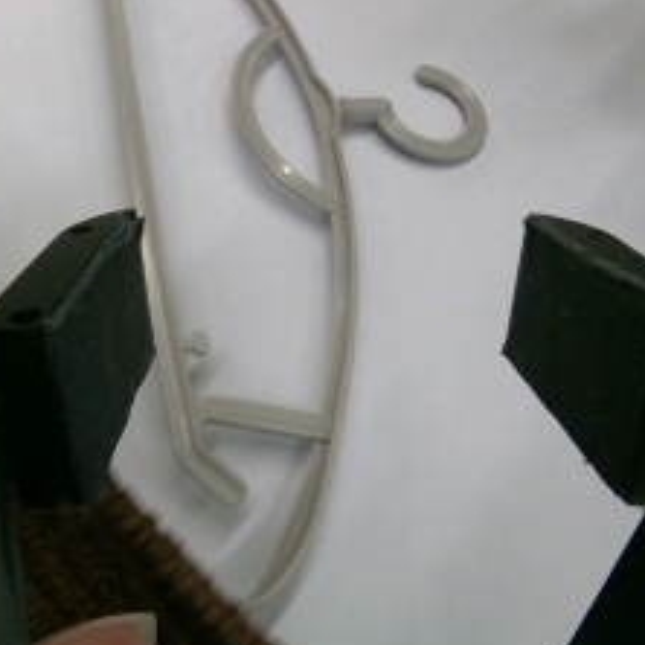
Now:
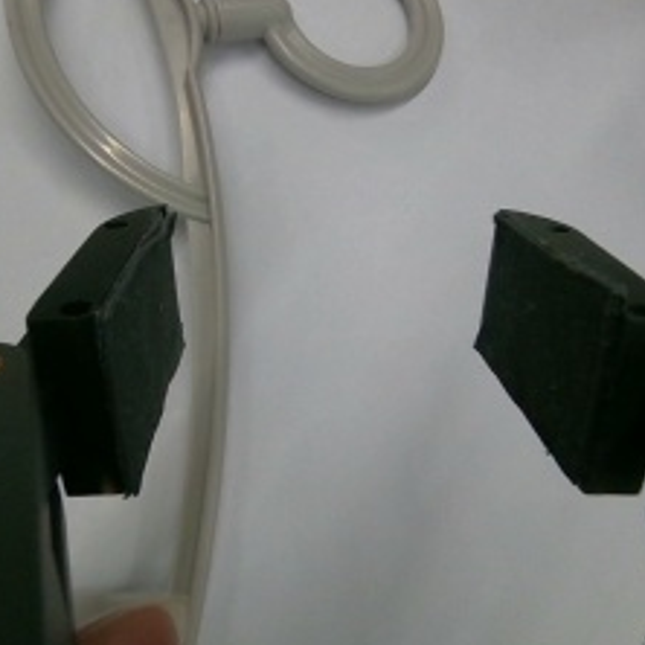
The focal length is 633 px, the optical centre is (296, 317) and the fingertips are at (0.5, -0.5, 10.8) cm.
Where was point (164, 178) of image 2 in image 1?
[317, 189]
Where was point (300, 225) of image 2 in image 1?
[399, 226]
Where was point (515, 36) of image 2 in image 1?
[535, 129]
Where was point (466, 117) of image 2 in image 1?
[504, 174]
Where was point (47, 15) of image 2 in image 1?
[252, 102]
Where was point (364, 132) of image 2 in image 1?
[438, 180]
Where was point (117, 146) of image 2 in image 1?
[290, 170]
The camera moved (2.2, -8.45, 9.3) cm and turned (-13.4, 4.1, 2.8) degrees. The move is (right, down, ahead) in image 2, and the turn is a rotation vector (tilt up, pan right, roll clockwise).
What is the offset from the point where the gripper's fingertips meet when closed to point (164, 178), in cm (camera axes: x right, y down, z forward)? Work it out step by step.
Match in image 1: (317, 189)
Lens distortion: small
Corrected for the turn = (317, 189) rotated by (13.4, -4.1, -2.8) degrees = (261, 24)
Parallax in y = 24 − 178 = -154 px
Pixels from centre = 24 − 317 = -293 px
Depth = (focal length × move down − pixels from centre × move ahead) ÷ parallax = (633 × (-8.45) − (-293) × 9.3) ÷ (-154) = (-5348.85 − (-2724.9)) ÷ (-154) = -2623.95 ÷ (-154) = 17.0 cm
Right of the camera = (x − centre x) × depth ÷ focal length = (164 − 296) × 17.0 ÷ 633 = -3.5 cm
Down from the camera = (y − centre y) × depth ÷ focal length = (178 − 317) × 17.0 ÷ 633 = -3.7 cm
Offset = (right, down, depth) − fingertips = (-3.5, -3.7, 17.0) − (0.5, -0.5, 10.8) = (-4.0, -3.2, 6.2) cm
Would closing now pinch that exact spot? no
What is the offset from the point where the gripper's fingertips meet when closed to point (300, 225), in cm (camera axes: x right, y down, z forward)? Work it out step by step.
Match in image 1: (399, 226)
Lens distortion: small
Corrected for the turn = (399, 226) rotated by (13.4, -4.1, -2.8) degrees = (349, 64)
Parallax in y = 64 − 225 = -161 px
Pixels from centre = 64 − 317 = -253 px
Depth = (focal length × move down − pixels from centre × move ahead) ÷ parallax = (633 × (-8.45) − (-253) × 9.3) ÷ (-161) = (-5348.85 − (-2352.9)) ÷ (-161) = -2995.95 ÷ (-161) = 18.6 cm
Right of the camera = (x − centre x) × depth ÷ focal length = (300 − 296) × 18.6 ÷ 633 = 0.1 cm
Down from the camera = (y − centre y) × depth ÷ focal length = (225 − 317) × 18.6 ÷ 633 = -2.7 cm
Offset = (right, down, depth) − fingertips = (0.1, -2.7, 18.6) − (0.5, -0.5, 10.8) = (-0.4, -2.2, 7.8) cm
Would closing now pinch that exact spot? no
